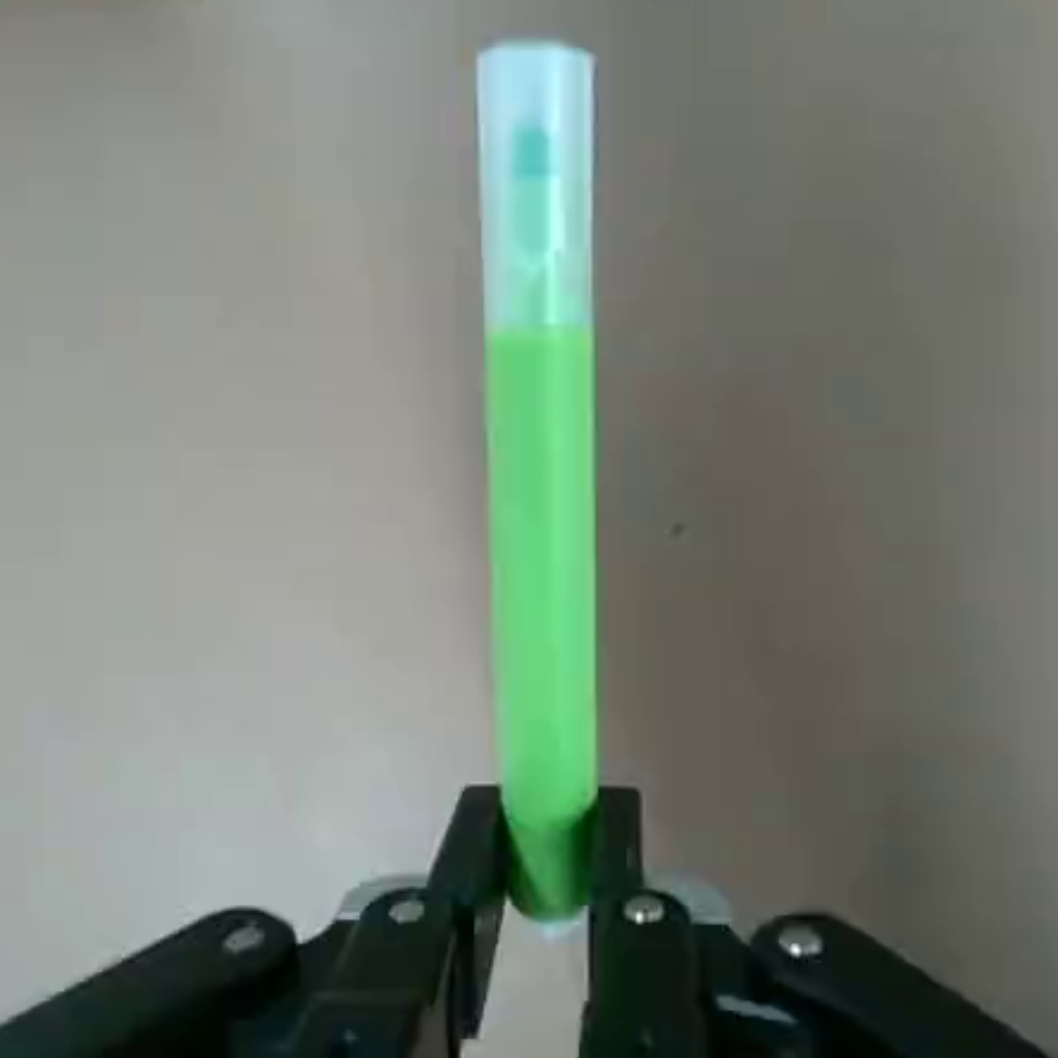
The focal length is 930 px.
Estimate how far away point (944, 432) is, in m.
0.39
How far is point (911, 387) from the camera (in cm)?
39.0
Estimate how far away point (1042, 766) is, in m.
0.39
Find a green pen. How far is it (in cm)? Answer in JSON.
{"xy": [532, 84], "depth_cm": 11.9}
